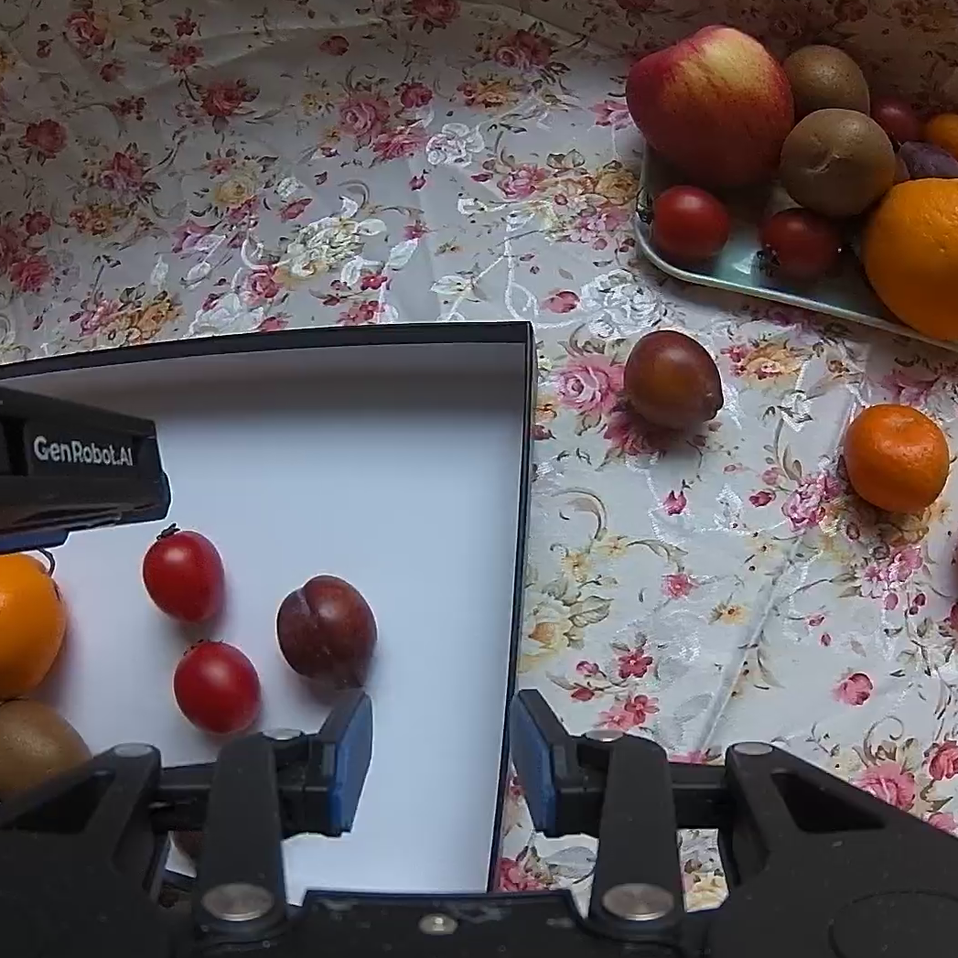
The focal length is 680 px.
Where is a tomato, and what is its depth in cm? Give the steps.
Location: (182, 564)
Edges: (174, 618), (194, 531)
Size in the image = sqrt((194 - 174)**2 + (618 - 531)**2) = 89 px
Physical size ~ 3.5 cm
Distance from the camera = focal length * physical size / size in the image = 680 * 3.5 / 89 = 26.7 cm
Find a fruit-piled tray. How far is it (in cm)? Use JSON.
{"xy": [370, 457], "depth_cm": 26.8}
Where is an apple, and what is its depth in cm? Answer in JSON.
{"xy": [710, 102], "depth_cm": 21.2}
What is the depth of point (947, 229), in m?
0.18
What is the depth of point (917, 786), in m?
0.20
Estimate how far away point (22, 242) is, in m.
0.33
